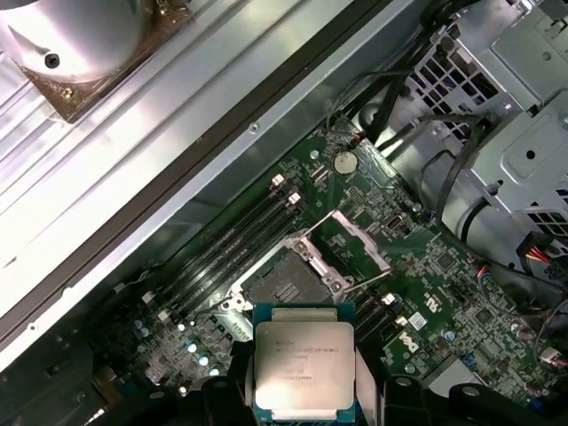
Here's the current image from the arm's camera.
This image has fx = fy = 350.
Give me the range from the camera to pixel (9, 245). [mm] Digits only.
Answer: 339
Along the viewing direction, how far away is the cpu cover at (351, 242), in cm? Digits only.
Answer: 30.8
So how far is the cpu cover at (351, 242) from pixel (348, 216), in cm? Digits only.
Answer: 2.3
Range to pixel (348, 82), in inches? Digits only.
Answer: 10.3
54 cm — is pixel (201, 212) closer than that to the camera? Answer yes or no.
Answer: Yes
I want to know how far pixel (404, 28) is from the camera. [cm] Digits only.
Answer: 25.8
